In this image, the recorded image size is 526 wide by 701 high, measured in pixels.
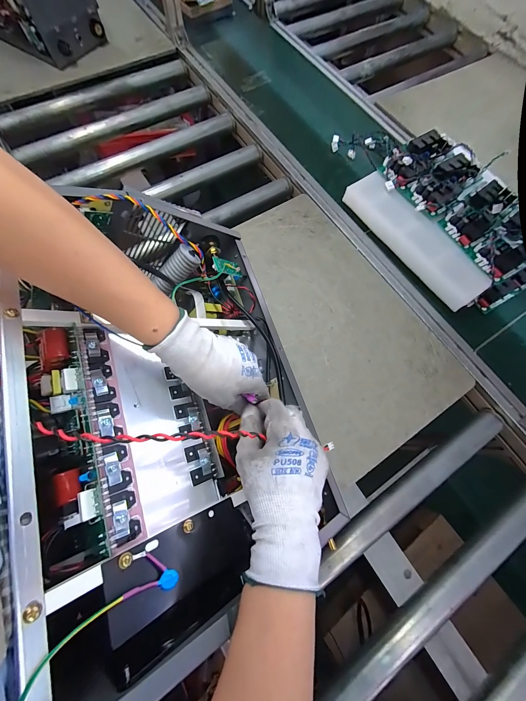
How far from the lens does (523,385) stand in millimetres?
577

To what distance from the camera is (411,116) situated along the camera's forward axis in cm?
85.3

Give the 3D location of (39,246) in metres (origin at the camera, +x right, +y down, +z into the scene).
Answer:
(-0.158, -0.074, 0.189)

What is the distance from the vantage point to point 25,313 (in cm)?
23.7

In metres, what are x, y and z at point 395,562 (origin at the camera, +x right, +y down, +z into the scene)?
(0.328, 0.526, 0.662)

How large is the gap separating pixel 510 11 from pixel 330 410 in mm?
570

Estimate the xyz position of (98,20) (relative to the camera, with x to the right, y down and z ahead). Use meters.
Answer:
(-0.522, -1.051, 0.847)

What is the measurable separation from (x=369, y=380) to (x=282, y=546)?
39.7 cm

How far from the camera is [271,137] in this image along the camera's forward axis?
76.6cm

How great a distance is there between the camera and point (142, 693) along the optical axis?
0.161 meters

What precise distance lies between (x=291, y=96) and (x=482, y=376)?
1094 millimetres

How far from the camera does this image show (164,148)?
2.567 feet

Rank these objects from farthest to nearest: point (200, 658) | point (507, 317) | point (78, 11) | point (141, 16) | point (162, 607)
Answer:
point (141, 16) > point (78, 11) > point (507, 317) > point (162, 607) > point (200, 658)

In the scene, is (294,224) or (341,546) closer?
(341,546)

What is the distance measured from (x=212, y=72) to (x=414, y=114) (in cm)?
67.2

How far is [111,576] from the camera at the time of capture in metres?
0.197

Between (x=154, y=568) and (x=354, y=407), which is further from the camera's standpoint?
(x=354, y=407)

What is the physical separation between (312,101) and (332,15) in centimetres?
54.0

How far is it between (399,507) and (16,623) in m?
0.524

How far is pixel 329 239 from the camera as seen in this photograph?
65.3 centimetres

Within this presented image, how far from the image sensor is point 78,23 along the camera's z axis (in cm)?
81.8

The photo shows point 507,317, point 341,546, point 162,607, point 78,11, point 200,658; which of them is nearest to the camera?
point 200,658

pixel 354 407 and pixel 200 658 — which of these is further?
pixel 354 407
